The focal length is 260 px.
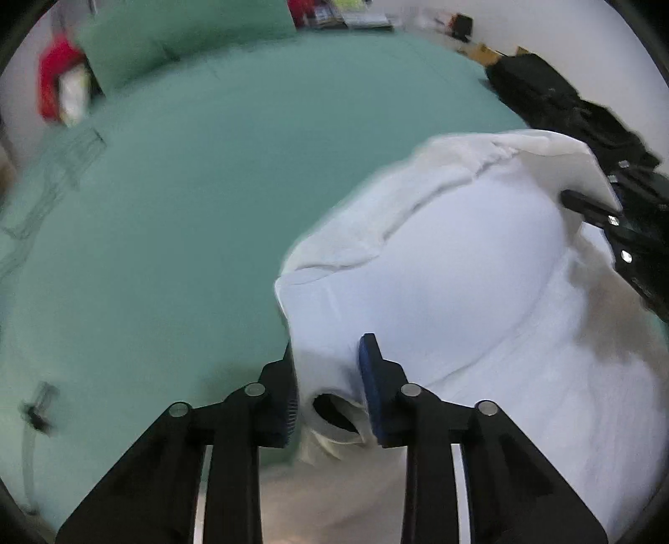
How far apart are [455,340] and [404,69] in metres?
0.496

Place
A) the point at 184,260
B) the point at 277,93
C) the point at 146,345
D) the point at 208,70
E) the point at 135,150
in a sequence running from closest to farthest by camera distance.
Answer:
the point at 146,345 < the point at 184,260 < the point at 135,150 < the point at 277,93 < the point at 208,70

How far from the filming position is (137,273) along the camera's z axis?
0.146 meters

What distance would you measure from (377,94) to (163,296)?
34.0 cm

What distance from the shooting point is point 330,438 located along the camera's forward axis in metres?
0.102

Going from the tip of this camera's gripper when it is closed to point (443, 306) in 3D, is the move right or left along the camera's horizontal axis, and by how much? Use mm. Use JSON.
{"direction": "right", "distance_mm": 67}

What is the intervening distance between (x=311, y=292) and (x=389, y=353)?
5.4 cm

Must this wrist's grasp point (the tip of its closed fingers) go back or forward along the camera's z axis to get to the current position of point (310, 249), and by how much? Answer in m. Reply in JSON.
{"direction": "forward", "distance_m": 0.025}

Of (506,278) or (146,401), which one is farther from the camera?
(506,278)

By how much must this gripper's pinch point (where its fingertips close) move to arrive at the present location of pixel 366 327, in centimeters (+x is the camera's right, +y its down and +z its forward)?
(1.9, -0.7, 0.3)

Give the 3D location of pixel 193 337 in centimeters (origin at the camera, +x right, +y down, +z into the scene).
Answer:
(-7.8, 3.6, 12.9)

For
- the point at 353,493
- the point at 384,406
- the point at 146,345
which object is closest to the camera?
the point at 384,406

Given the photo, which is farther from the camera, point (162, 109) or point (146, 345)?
point (162, 109)

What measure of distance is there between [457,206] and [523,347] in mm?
114

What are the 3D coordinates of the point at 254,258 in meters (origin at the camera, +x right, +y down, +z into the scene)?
(-0.047, -0.009, 0.155)

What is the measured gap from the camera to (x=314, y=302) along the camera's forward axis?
138mm

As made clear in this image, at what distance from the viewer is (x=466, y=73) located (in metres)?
0.422

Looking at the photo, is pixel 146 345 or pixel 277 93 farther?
pixel 277 93

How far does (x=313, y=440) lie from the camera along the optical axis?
10.6 centimetres

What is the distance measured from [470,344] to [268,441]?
0.411ft

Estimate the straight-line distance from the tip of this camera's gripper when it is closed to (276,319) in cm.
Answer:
3.2

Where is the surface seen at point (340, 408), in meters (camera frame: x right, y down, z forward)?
(0.004, 0.064, 0.111)

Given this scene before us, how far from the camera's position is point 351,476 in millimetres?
99

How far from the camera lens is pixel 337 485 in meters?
0.096

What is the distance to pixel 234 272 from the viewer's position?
0.150 meters

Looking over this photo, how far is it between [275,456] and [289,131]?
26.4cm

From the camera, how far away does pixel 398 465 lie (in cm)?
10.0
